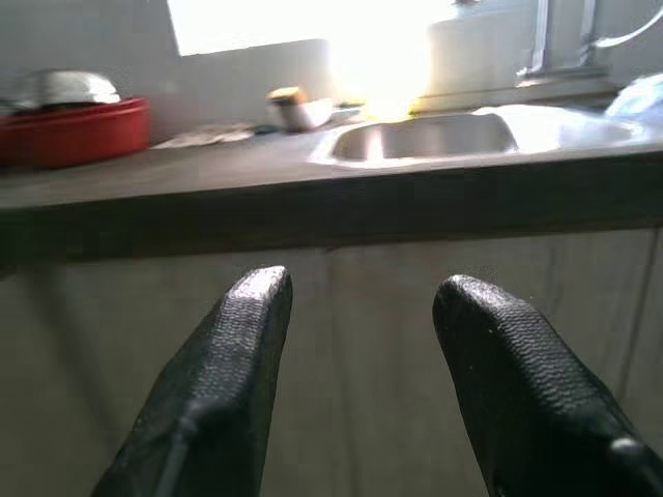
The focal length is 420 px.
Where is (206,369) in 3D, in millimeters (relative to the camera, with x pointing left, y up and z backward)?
(19, -18, -60)

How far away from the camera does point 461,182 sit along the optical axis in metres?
0.47

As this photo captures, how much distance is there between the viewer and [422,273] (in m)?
0.55

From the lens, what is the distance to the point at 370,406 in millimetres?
654

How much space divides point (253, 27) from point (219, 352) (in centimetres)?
105.6

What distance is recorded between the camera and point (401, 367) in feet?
2.01

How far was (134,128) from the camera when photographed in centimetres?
90.4

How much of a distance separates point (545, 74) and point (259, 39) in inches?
24.69

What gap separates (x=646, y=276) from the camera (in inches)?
20.44

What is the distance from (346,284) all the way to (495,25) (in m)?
0.71

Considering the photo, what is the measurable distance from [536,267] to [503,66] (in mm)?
610

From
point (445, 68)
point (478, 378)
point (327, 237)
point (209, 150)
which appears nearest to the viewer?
point (478, 378)

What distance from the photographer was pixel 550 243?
507 millimetres

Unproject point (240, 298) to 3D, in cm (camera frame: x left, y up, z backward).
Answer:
(1.8, -1.0, -7.7)

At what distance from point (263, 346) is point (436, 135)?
95.5cm

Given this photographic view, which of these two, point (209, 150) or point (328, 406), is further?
point (209, 150)

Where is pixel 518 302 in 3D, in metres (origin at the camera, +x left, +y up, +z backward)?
(-0.033, -0.011, -0.078)

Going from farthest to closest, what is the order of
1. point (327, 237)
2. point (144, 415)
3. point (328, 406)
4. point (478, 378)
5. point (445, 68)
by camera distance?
point (445, 68) > point (328, 406) > point (327, 237) > point (478, 378) > point (144, 415)

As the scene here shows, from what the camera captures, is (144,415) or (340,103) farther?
(340,103)

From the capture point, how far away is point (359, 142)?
2.974 feet

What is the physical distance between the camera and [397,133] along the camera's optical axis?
948 millimetres

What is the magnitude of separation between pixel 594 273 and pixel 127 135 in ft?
2.94

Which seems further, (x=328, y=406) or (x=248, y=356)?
(x=328, y=406)
